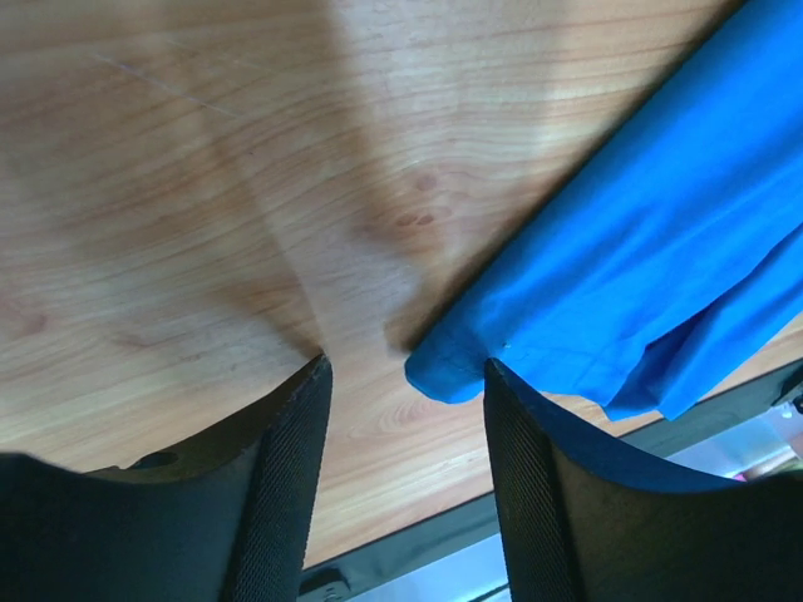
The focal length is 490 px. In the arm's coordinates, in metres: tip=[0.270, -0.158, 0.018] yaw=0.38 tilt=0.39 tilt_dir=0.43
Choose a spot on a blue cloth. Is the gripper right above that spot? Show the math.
Blue cloth: at (656, 272)
Spot straight below the gripper: (393, 343)
Error right in the image ≈ 0.091 m
Error up in the image ≈ 0.010 m
Image right, in the arm's axes = (cos(yaw), sin(yaw)) = (cos(0.38), sin(0.38)) = (0.929, 0.371)
Image up, in the arm's axes = (-sin(yaw), cos(yaw)) = (-0.371, 0.929)
Move = error right * image right + error up * image up = 0.091 * (0.929, 0.371) + 0.010 * (-0.371, 0.929) = (0.081, 0.043) m
Target = tip + move = (0.270, -0.158) + (0.081, 0.043) = (0.351, -0.115) m
Distance to move = sqrt(0.081^2 + 0.043^2) = 0.092 m
Lined up (within 0.02 m)? 0.092 >= 0.02, so no
